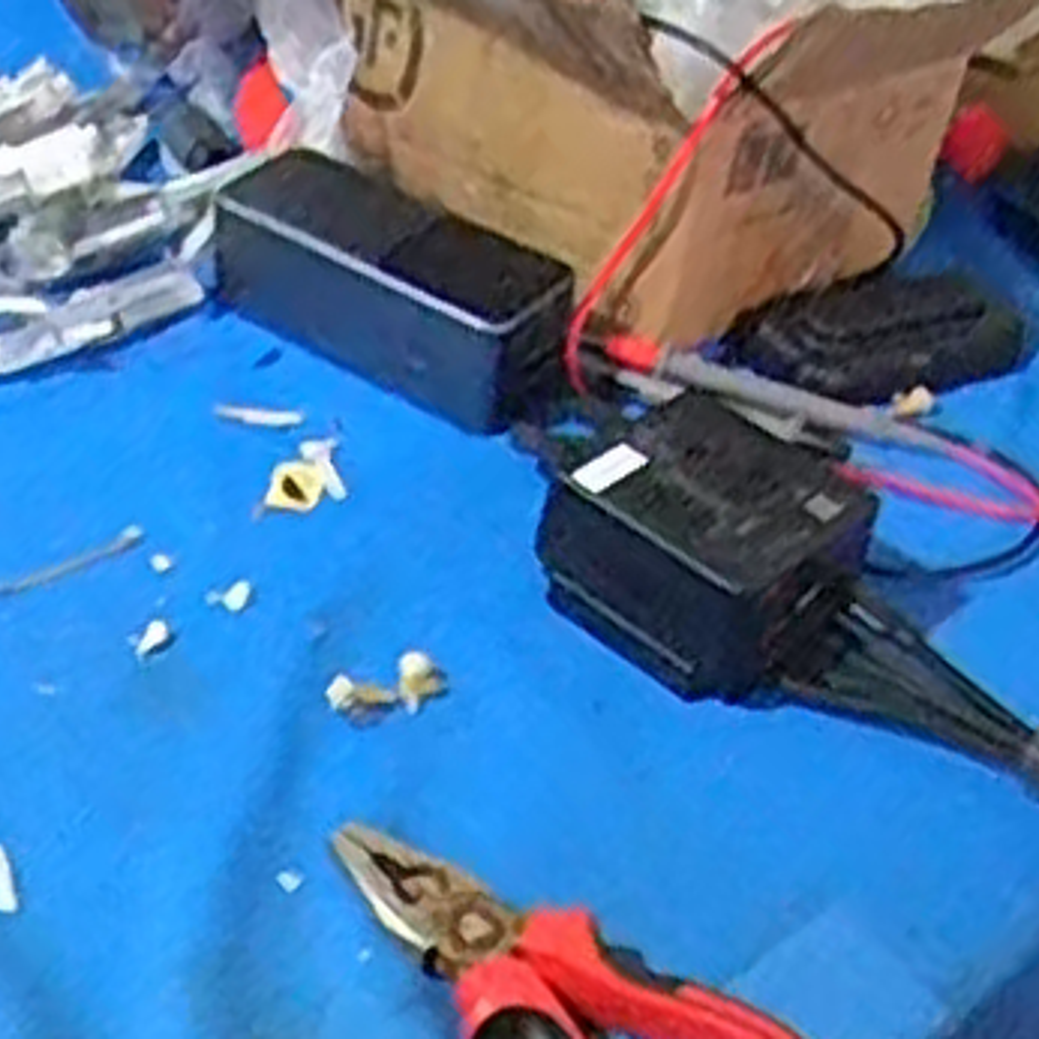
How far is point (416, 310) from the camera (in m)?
0.630
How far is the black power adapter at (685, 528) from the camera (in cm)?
55.2
